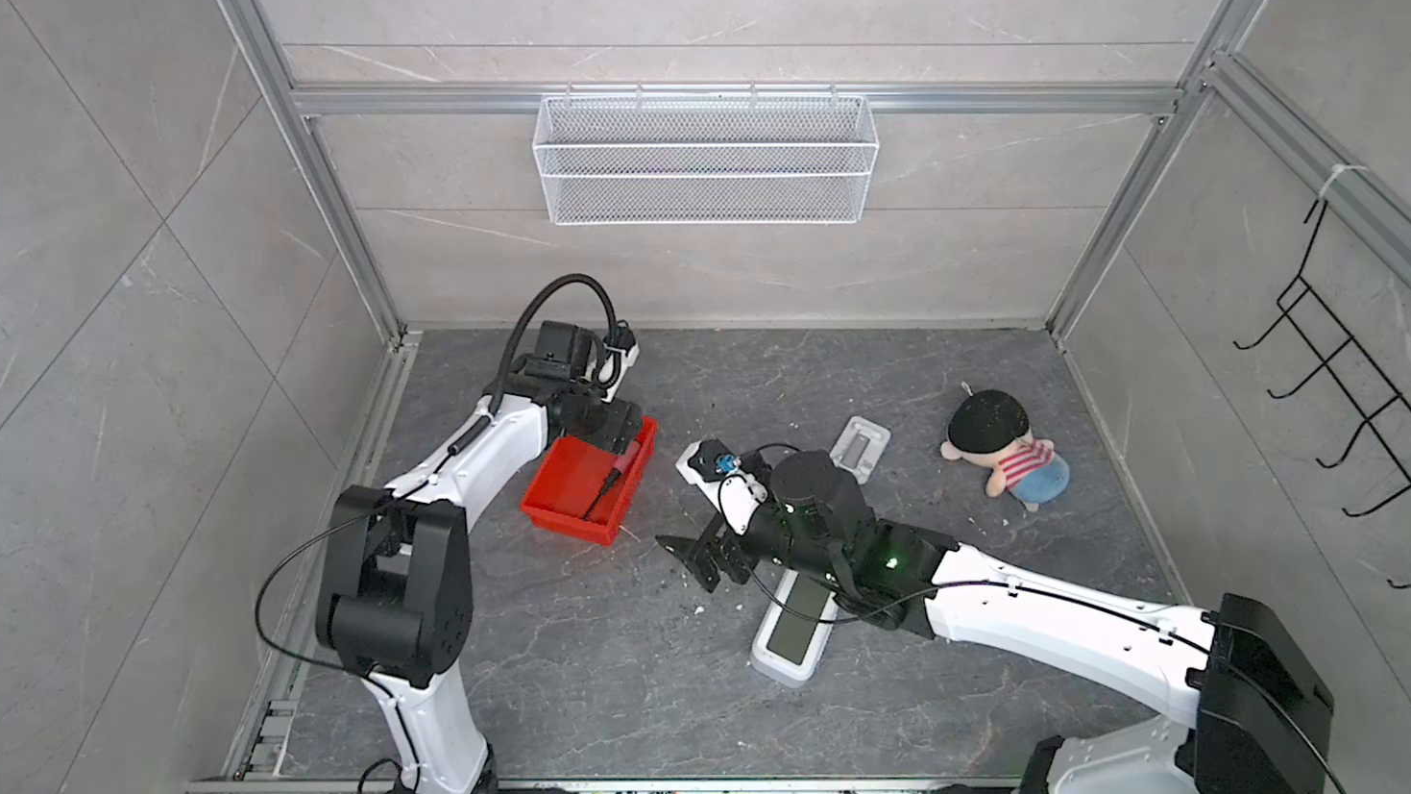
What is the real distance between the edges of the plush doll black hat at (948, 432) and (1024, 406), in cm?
11.0
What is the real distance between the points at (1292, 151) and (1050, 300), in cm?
49.0
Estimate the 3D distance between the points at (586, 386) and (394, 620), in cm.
37.2
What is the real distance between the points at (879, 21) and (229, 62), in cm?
80.1
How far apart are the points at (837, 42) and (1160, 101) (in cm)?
46.0
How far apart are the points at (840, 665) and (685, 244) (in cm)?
67.3
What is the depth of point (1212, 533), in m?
0.935
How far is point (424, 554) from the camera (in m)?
0.490
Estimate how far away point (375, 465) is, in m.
1.065
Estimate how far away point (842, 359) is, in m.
1.196
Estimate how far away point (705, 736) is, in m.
0.810
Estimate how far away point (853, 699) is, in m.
0.836
